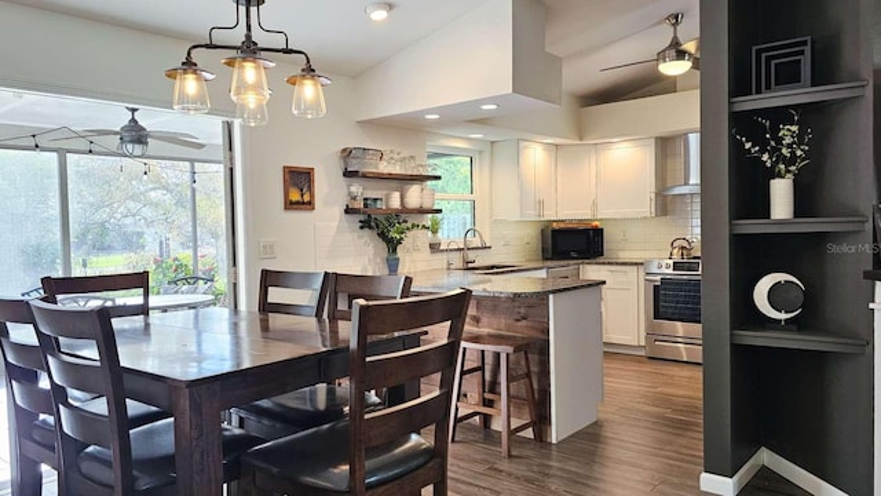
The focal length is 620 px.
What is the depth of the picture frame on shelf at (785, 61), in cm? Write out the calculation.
Edges: (751, 65), (811, 65)
Real size ≈ 25.7 cm
Size in pixels = 811 - 751 = 60 px
Distance = focal length × real size / size in pixels = 620 × 25.7 / 60 = 265.6 cm
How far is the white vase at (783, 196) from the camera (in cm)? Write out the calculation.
Edges: (781, 177), (782, 220)
Real size ≈ 18.3 cm
Size in pixels = √((782 - 781)² + (220 - 177)²) = 43 px
Distance = focal length × real size / size in pixels = 620 × 18.3 / 43 = 263.9 cm
